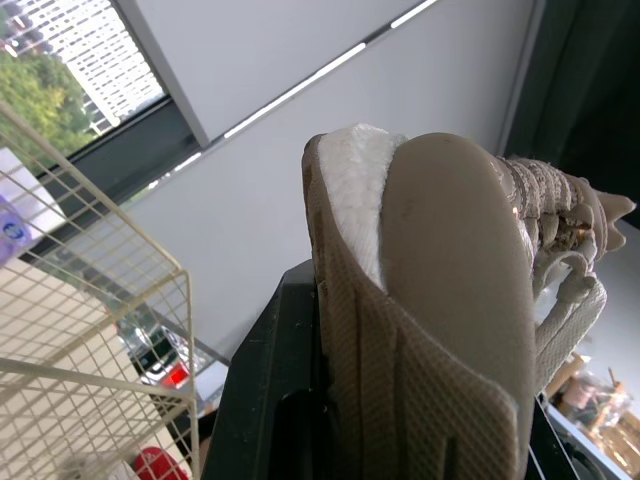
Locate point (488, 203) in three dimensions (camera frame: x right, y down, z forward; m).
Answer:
(0.029, -0.006, 0.069)

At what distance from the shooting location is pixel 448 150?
0.079m

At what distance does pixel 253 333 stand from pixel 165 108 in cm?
104.6

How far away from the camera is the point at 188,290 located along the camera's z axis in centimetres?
29.2

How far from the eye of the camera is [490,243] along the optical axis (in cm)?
6.5

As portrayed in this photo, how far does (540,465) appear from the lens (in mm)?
63

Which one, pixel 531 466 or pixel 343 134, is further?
pixel 343 134

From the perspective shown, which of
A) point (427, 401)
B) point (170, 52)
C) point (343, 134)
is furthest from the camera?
point (170, 52)

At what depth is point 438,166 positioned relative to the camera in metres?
0.077

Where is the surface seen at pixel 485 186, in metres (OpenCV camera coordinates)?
(0.029, -0.010, 0.071)

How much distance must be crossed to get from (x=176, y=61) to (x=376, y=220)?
0.974 meters

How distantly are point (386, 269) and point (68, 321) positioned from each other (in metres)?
0.587

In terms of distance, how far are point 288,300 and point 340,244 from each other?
17mm

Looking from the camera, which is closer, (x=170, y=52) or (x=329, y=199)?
(x=329, y=199)

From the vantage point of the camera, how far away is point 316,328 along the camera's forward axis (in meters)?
0.069

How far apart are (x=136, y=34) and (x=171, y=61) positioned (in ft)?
0.277

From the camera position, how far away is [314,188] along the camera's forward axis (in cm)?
7.7

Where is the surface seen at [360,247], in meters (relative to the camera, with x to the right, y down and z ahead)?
(0.006, 0.001, 0.065)

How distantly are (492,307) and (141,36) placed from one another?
3.206 feet

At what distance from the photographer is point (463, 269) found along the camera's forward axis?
0.063 metres

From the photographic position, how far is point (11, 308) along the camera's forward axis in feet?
1.399

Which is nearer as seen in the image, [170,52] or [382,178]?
[382,178]

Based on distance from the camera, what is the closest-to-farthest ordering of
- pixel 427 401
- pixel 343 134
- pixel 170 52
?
pixel 427 401 → pixel 343 134 → pixel 170 52
